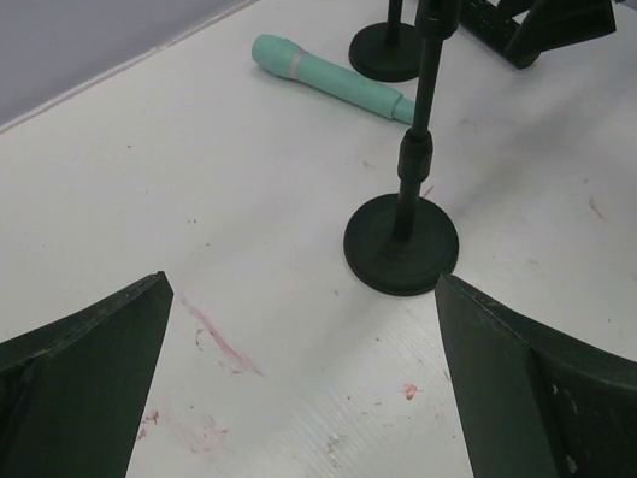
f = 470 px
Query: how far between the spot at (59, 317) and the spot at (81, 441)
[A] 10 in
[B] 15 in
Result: B
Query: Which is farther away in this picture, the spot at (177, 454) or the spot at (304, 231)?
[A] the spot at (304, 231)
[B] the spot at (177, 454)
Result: A
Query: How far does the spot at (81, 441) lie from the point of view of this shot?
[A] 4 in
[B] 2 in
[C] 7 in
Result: A
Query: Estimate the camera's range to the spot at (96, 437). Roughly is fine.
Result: 4 in.
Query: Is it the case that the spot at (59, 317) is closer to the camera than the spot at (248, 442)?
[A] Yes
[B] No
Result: B
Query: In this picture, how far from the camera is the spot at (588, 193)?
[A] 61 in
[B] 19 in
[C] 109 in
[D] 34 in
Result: B
